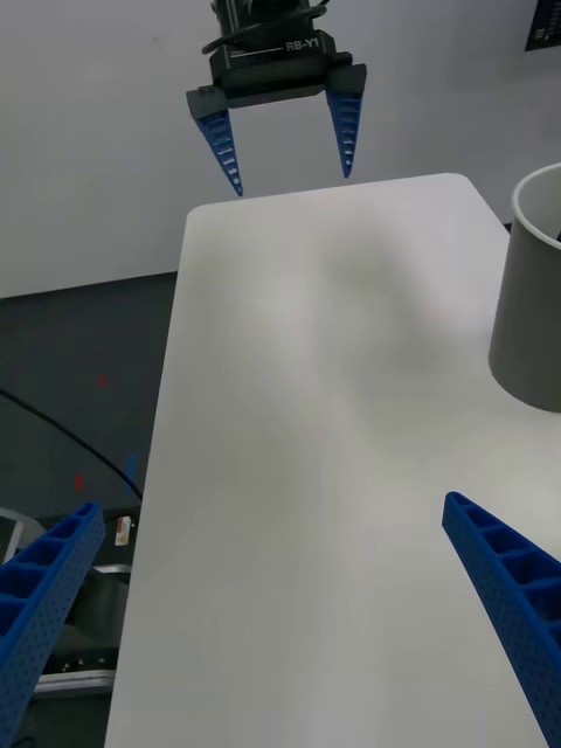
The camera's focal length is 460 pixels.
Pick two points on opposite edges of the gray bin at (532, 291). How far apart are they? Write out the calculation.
True size ≈ 26.0 cm
Edges: (524, 179), (524, 401)
Size in the image = 401 - 179 = 222 px
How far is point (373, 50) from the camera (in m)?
1.524
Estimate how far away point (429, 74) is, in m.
1.588
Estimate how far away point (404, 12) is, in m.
1.454
